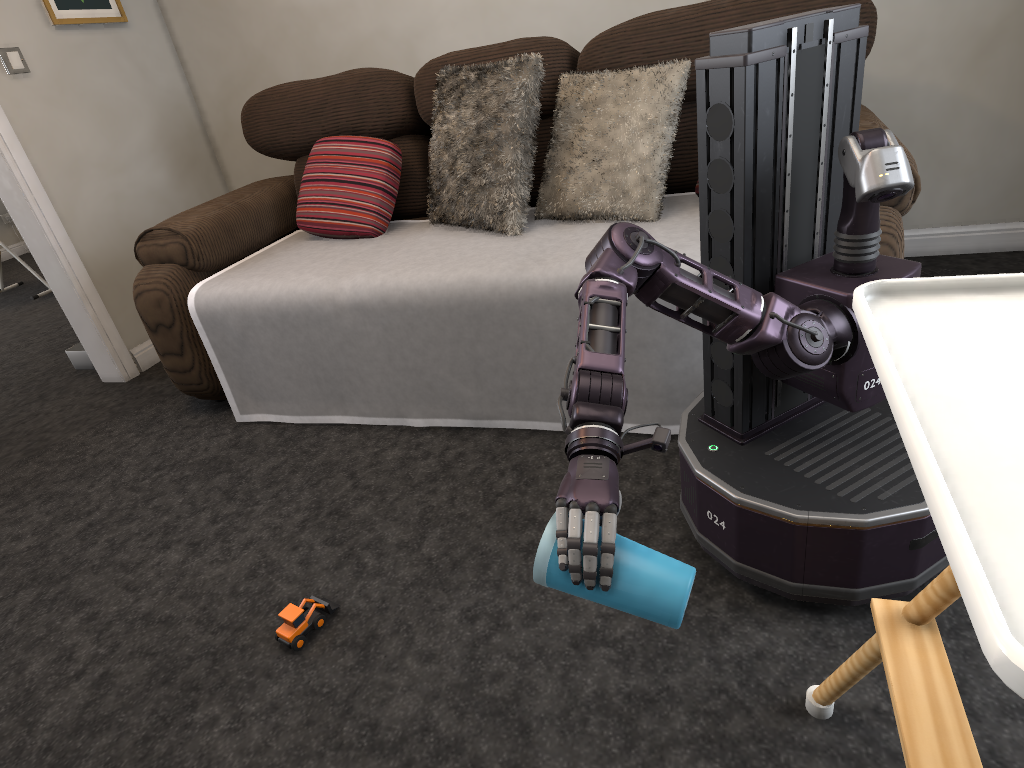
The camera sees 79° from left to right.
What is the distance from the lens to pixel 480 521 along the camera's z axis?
4.979ft

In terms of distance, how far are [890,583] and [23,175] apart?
9.764 ft

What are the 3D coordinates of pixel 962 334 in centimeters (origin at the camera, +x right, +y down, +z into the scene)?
(37.2, -4.1, 51.2)

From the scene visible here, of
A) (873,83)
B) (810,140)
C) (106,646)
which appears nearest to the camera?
(810,140)

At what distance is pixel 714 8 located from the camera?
1.775 metres

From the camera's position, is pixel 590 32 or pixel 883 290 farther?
pixel 590 32

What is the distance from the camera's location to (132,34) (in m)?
2.735

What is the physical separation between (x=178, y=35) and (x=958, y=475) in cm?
354.8

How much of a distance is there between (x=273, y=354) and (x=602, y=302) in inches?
57.32

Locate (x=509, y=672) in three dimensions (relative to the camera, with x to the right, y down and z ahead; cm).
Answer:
(-0.5, 53.0, 114.1)

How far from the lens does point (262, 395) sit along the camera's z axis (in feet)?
6.858

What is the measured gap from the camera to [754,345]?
0.937 metres

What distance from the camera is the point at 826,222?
1107mm

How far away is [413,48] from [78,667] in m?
2.458

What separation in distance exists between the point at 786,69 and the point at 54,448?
8.400 ft

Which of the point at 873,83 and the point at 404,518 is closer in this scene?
the point at 404,518

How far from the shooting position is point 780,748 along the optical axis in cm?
94.8

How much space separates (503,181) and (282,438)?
3.560 ft

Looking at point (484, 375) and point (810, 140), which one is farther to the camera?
point (484, 375)

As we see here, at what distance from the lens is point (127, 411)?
2.430 m

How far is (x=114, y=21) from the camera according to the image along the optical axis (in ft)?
8.635

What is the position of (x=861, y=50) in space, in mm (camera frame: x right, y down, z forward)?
(560, -534, 995)

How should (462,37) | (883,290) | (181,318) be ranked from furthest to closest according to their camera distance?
(462,37) → (181,318) → (883,290)
